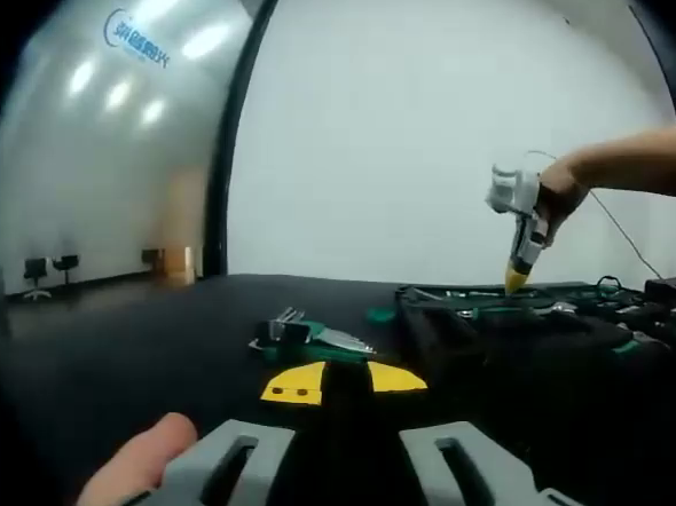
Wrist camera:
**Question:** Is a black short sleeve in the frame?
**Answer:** no

**Question:** Please give distance of the spot at pixel 370,194 from the spot at pixel 181,237. (in centimetres)
**Answer:** 51.8 centimeters

